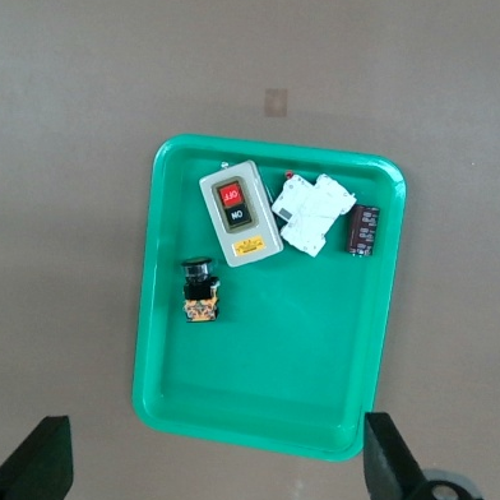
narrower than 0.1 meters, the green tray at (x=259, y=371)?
no
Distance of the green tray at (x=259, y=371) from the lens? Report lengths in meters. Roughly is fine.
0.56 meters
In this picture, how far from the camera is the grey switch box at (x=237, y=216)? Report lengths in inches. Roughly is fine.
19 inches
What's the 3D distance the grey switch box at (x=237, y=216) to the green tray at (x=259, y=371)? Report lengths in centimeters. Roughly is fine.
19 centimeters
